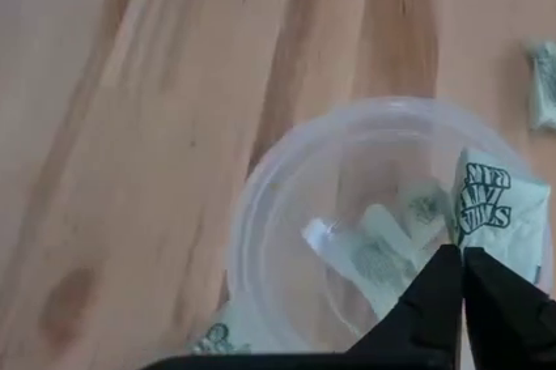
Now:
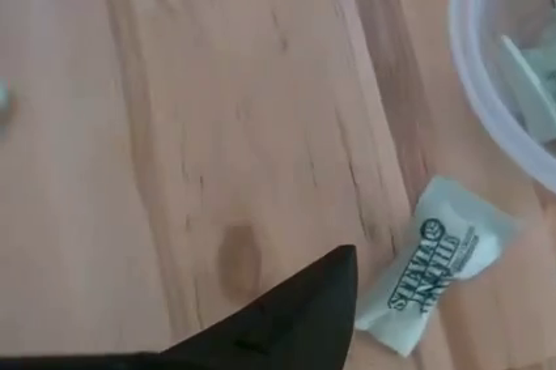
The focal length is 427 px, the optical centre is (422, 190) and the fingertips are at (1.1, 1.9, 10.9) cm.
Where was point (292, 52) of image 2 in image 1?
[195, 152]
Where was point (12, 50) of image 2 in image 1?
out of view
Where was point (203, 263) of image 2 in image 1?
[40, 290]
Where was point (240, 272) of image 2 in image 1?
[65, 308]
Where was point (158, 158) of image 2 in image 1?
[54, 194]
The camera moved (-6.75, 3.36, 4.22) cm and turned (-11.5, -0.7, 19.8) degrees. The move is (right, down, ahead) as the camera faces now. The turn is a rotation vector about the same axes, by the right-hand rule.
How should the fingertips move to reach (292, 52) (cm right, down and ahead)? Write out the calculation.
In image 1: (195, 152)
Lens distortion: small
Corrected for the turn = (195, 152) rotated by (11.5, 0.7, -19.8) degrees = (183, 146)
Disparity in x = 183 - 292 = -109 px
Pixels from centre = 183 - 422 = -239 px
Depth = (focal length * move right - pixels from centre * move ahead) / disparity = (427 * (-6.75) - (-239) * 4.22) / (-109) = (-2882.25 - (-1008.58)) / (-109) = -1873.67 / (-109) = 17.2 cm
Right of the camera = (x - centre x) * depth / focal length = (292 - 422) * 17.2 / 427 = -5.2 cm
Down from the camera = (y - centre y) * depth / focal length = (52 - 190) * 17.2 / 427 = -5.6 cm
From the fingertips = (right, down, depth) - fingertips = (-5.2, -5.6, 17.2) - (1.1, 1.9, 10.9) = (-6.3, -7.5, 6.3) cm
Would the fingertips close on that exact spot? no
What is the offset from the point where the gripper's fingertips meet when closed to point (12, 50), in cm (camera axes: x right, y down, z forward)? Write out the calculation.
In image 1: out of view, so can't triangulate
Estimated depth ≈ 17.6 cm
Right of the camera ≈ -17.1 cm
Down from the camera ≈ -5.9 cm
From the fingertips = (right, down, depth) - fingertips = (-17.1, -5.9, 17.6) - (1.1, 1.9, 10.9) = (-18.2, -7.8, 6.7) cm
Would the fingertips close on that exact spot? no
